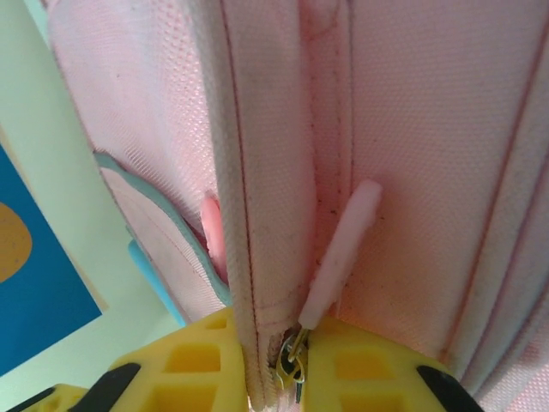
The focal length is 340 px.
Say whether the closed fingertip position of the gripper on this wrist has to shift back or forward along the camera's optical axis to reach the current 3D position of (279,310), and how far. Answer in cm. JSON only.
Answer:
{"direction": "back", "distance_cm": 2.1}

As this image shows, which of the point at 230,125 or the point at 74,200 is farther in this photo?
the point at 74,200

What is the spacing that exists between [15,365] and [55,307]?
0.105 meters

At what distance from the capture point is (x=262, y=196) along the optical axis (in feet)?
0.216

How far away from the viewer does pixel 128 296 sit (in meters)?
0.689

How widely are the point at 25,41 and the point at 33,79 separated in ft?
0.206

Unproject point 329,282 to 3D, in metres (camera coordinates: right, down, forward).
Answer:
(0.012, 0.016, 0.071)

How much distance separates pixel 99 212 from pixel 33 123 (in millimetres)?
191

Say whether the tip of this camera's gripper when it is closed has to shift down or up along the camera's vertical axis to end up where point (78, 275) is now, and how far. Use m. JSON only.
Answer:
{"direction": "down", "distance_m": 0.099}

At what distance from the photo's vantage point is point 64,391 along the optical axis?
198 millimetres

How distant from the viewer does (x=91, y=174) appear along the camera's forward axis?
64.0cm

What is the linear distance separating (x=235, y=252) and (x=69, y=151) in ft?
2.208

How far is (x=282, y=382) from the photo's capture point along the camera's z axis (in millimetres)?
76

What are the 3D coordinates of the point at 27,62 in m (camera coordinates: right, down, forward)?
(-0.426, -0.249, 0.579)

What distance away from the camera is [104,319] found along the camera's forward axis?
66.4cm

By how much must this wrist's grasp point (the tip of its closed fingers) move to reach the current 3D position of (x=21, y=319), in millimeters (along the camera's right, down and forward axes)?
(-441, 165, 489)

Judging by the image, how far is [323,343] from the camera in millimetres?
71

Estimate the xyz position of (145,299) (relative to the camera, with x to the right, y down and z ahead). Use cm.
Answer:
(-27.0, 19.9, 71.2)

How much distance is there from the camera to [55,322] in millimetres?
613

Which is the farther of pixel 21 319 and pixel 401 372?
pixel 21 319

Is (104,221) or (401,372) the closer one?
(401,372)

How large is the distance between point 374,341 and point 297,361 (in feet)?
0.058

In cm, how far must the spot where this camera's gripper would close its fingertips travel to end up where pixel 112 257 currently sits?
66.2

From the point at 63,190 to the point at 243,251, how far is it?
66.9 cm

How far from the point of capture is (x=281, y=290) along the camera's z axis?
0.236 ft
